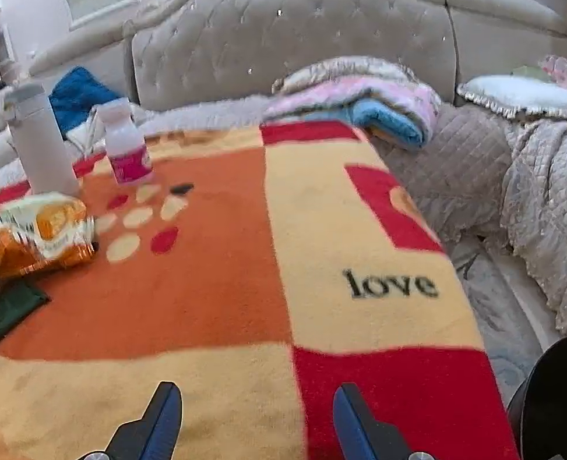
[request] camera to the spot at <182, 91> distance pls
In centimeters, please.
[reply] 154.7 centimeters.
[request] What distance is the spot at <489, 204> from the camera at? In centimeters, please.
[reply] 102.0 centimeters.
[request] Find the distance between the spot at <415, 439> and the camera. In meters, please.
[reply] 0.120 meters.
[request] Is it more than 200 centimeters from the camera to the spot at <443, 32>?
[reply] No.
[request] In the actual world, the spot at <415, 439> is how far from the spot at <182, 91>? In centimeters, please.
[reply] 168.7 centimeters.
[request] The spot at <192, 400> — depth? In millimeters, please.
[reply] 142 millimeters.
